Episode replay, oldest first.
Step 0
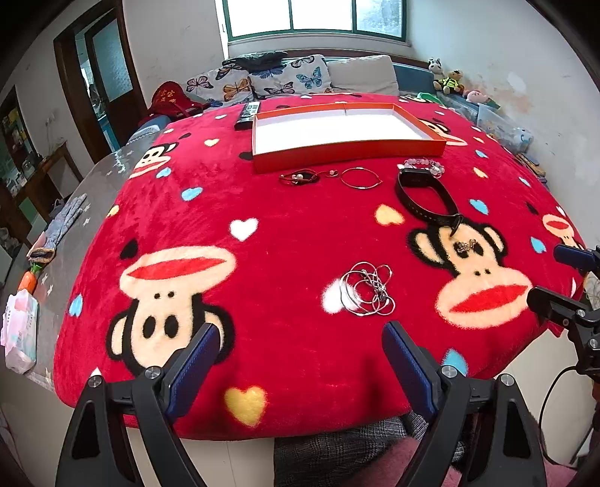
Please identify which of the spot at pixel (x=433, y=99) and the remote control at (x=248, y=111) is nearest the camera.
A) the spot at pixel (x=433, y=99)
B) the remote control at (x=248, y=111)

B)

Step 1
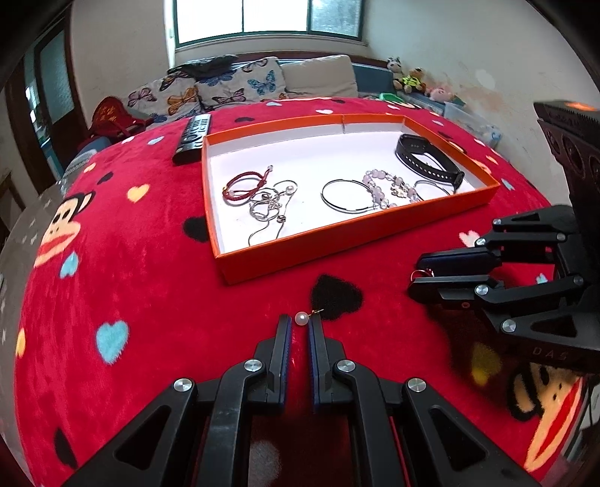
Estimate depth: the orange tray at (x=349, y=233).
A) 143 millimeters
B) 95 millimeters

A)

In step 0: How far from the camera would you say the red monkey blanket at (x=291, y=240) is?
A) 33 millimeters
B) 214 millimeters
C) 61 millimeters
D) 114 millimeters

B)

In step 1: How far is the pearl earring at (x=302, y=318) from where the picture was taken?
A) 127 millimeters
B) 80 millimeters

A)

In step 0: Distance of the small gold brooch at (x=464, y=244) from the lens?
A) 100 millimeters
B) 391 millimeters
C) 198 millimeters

C)

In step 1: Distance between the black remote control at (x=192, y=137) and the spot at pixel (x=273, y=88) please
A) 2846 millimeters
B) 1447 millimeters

B)

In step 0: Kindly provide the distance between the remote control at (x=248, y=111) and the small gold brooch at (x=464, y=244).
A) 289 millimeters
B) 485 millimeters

B)

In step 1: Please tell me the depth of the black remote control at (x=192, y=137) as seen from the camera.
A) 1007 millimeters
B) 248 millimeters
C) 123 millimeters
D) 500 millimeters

B)

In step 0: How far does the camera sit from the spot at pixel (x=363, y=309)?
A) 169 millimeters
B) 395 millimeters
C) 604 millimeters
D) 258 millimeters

A)

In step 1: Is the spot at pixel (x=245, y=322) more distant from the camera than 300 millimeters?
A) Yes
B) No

B)

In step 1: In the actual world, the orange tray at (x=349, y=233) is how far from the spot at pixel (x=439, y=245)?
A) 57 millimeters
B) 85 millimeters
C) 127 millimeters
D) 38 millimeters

B)

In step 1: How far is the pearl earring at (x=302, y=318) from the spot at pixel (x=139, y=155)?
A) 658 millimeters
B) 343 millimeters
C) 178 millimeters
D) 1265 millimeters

B)

